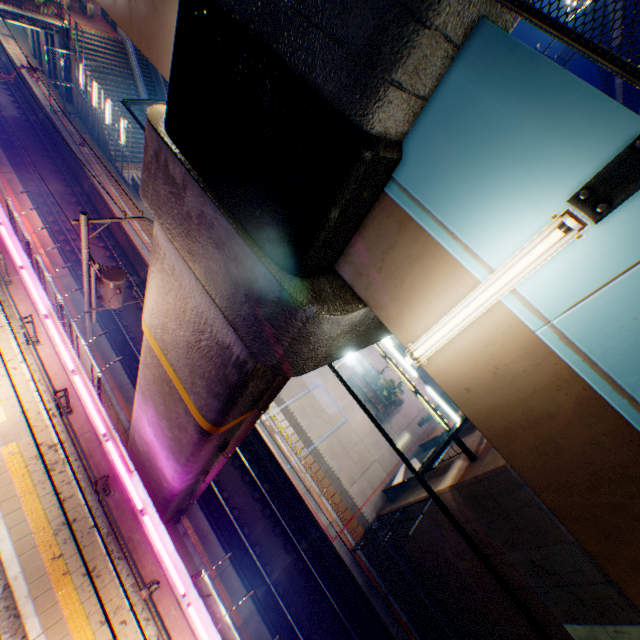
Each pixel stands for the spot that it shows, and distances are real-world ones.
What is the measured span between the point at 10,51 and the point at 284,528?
4836 cm

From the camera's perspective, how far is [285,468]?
17.8 metres

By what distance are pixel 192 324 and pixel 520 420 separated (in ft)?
16.0

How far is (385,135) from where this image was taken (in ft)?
9.16

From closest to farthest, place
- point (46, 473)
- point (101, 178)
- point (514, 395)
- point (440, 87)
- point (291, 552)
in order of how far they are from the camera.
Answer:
point (440, 87)
point (514, 395)
point (46, 473)
point (291, 552)
point (101, 178)

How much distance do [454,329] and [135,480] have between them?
10.1 metres

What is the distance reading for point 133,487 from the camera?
870 centimetres

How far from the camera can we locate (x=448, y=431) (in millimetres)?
15633

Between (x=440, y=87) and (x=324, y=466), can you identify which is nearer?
(x=440, y=87)

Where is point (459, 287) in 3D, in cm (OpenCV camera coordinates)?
(135, -31, 309)

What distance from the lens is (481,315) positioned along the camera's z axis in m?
3.03

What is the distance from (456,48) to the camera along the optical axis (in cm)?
251

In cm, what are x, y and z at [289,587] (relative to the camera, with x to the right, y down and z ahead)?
(-148, 1298, 1553)

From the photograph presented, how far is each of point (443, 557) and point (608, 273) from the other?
18681 millimetres

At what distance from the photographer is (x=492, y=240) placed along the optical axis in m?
2.76

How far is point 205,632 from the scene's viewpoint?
7594mm

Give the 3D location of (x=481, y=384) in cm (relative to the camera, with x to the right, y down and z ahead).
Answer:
(162, 65, 321)

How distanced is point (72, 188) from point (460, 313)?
31852 millimetres

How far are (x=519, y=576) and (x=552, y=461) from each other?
15.4m

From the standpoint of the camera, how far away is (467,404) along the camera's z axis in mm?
3371

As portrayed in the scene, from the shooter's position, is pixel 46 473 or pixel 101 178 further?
pixel 101 178

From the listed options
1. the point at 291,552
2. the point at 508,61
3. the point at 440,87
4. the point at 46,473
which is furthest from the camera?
the point at 291,552

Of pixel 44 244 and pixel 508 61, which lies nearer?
pixel 508 61
